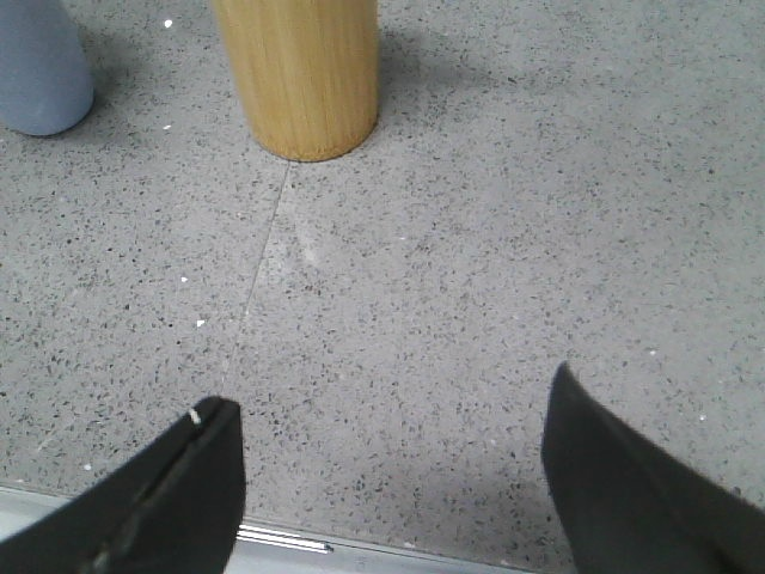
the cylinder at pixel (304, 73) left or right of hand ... left
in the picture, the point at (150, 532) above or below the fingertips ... below
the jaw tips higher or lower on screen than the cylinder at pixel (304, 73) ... lower
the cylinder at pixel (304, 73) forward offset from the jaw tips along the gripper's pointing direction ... 8 inches
